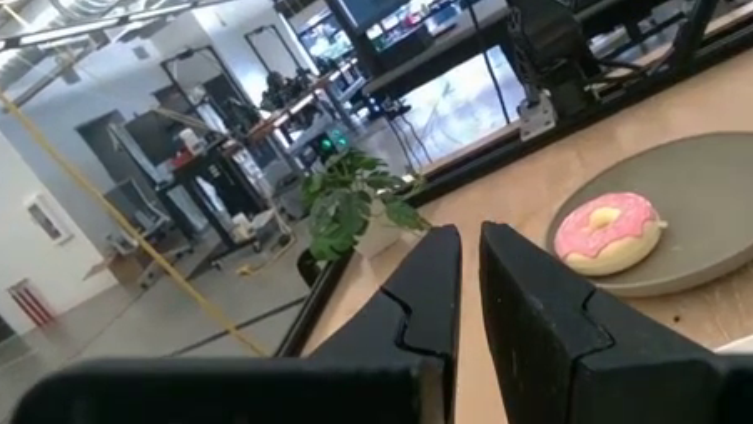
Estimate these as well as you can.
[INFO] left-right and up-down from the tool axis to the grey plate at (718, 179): 23.3cm right, then 11.9cm down
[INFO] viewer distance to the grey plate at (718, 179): 43.0cm
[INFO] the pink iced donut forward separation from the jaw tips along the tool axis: 26.8cm
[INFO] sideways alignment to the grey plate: 23.3cm right
